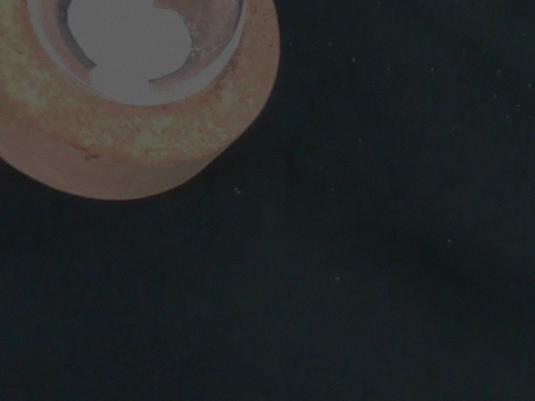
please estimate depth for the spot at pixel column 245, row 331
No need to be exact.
approximately 0.25 m

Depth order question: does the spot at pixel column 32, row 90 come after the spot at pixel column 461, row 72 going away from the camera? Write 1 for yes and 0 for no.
0

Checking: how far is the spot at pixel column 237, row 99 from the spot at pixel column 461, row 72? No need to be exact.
approximately 0.11 m

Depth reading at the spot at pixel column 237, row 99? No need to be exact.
approximately 0.23 m

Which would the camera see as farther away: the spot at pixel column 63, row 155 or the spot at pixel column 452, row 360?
the spot at pixel column 452, row 360

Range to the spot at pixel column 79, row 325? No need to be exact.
approximately 0.23 m

